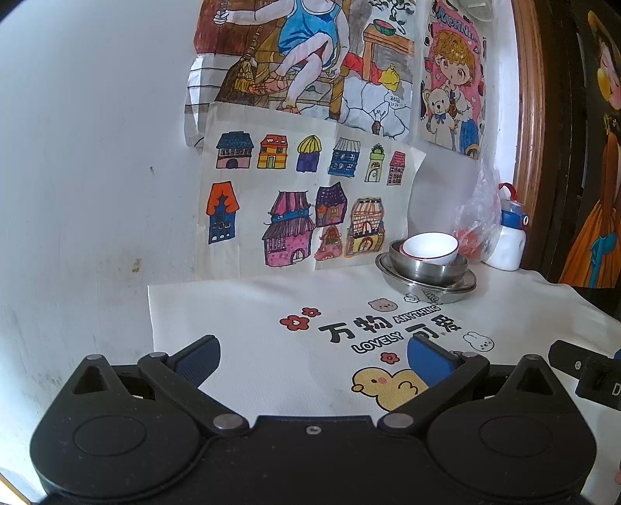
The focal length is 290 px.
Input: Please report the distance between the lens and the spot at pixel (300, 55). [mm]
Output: roughly 317 mm
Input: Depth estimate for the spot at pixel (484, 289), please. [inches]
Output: roughly 17.4 in
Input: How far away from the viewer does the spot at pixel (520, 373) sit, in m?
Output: roughly 0.072 m
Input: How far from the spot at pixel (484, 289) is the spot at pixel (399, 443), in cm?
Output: roughly 48.1 cm
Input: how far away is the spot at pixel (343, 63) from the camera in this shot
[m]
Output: roughly 0.351 m
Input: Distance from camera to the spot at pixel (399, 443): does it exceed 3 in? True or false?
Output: false
